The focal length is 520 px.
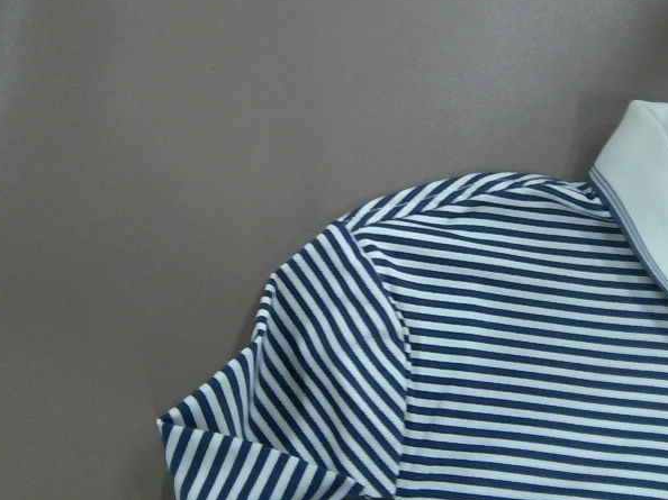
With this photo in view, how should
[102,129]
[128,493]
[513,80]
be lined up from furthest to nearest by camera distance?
1. [513,80]
2. [102,129]
3. [128,493]

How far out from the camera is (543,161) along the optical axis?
24.2 centimetres

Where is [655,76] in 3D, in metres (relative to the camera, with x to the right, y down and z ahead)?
(0.158, -0.085, 0.257)

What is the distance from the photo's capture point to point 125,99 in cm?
22.6

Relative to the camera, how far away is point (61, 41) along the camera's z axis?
228 millimetres

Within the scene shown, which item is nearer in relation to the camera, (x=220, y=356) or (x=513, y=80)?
(x=220, y=356)

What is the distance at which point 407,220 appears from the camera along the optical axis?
225 mm

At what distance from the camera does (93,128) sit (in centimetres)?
22.3

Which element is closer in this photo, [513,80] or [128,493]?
[128,493]

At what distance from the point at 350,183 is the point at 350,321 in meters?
0.06

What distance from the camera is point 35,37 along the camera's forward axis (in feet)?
0.75

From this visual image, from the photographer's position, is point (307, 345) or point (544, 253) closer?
point (307, 345)

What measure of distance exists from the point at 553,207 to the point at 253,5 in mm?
165

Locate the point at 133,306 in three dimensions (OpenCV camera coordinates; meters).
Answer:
(-0.081, 0.023, 0.211)

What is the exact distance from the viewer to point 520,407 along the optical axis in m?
0.21

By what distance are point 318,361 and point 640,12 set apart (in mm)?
236

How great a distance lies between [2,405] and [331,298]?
0.433ft

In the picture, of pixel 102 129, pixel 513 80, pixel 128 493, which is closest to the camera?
pixel 128 493

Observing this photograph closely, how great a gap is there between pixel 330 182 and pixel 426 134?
0.166 feet

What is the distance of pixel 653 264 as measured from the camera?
8.92 inches

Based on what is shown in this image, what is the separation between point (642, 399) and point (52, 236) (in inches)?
10.03

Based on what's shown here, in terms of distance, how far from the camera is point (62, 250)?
21.2cm

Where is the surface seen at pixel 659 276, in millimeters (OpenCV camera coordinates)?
(141, 12, 226)
